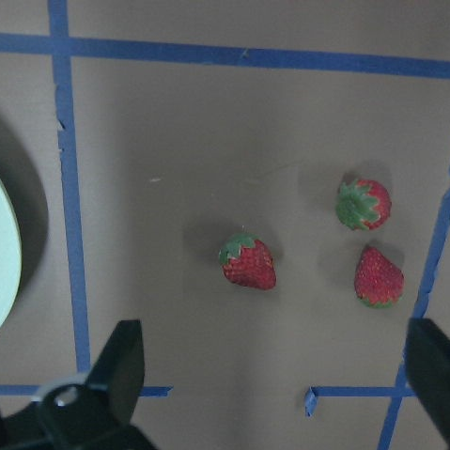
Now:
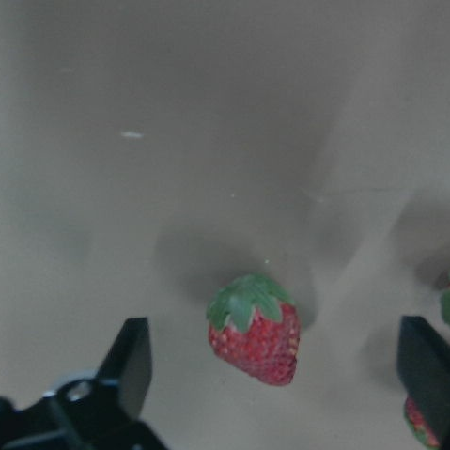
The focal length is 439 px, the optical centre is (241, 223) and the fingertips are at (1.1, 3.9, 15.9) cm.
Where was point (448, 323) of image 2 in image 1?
[342, 222]
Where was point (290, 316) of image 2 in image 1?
[260, 245]
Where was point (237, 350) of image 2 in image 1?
[238, 269]
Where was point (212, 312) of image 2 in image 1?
[221, 256]
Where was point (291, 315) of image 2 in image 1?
[261, 245]
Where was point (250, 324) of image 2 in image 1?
[240, 253]
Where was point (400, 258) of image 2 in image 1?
[310, 201]
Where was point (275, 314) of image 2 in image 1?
[251, 244]
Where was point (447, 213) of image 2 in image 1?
[320, 167]
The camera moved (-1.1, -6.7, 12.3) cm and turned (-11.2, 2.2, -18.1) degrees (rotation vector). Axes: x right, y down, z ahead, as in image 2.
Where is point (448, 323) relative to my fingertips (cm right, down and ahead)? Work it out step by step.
Same point in image 1: (342, 222)
Lens distortion: small
Corrected for the turn = (342, 222) rotated by (11.2, -2.2, 18.1) degrees = (335, 166)
Disparity in y = 166 - 323 = -157 px
Pixels from centre = 166 - 223 = -57 px
Depth = (focal length * move down - pixels from centre * move ahead) / disparity = (439 * (-6.7) - (-57) * 12.3) / (-157) = (-2941.3 - (-701.1)) / (-157) = -2240.2 / (-157) = 14.3 cm
Right of the camera = (x - centre x) * depth / focal length = (448 - 241) * 14.3 / 439 = 6.7 cm
Down from the camera = (y - centre y) * depth / focal length = (323 - 223) * 14.3 / 439 = 3.3 cm
From the fingertips = (right, down, depth) - fingertips = (6.7, 3.3, 14.3) - (1.1, 3.9, 15.9) = (5.6, -0.6, -1.6) cm
Would the fingertips close on that exact spot? no
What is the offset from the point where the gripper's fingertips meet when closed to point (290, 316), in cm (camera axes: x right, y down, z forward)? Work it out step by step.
Same point in image 1: (260, 245)
Lens distortion: small
Corrected for the turn = (260, 245) rotated by (11.2, -2.2, 18.1) degrees = (249, 162)
Disparity in y = 162 - 316 = -154 px
Pixels from centre = 162 - 223 = -61 px
Depth = (focal length * move down - pixels from centre * move ahead) / disparity = (439 * (-6.7) - (-61) * 12.3) / (-154) = (-2941.3 - (-750.3)) / (-154) = -2191 / (-154) = 14.2 cm
Right of the camera = (x - centre x) * depth / focal length = (290 - 241) * 14.2 / 439 = 1.6 cm
Down from the camera = (y - centre y) * depth / focal length = (316 - 223) * 14.2 / 439 = 3.0 cm
From the fingertips = (right, down, depth) - fingertips = (1.6, 3.0, 14.2) - (1.1, 3.9, 15.9) = (0.5, -0.9, -1.7) cm
Would the fingertips close on that exact spot? maybe
